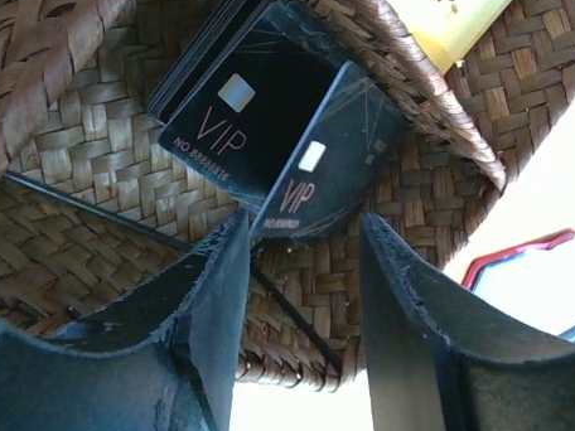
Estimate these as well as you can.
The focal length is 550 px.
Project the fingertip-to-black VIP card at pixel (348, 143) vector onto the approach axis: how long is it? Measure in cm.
Roughly 4.5 centimetres ahead of the tips.
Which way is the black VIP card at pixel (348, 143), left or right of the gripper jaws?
Going by the photo, right.
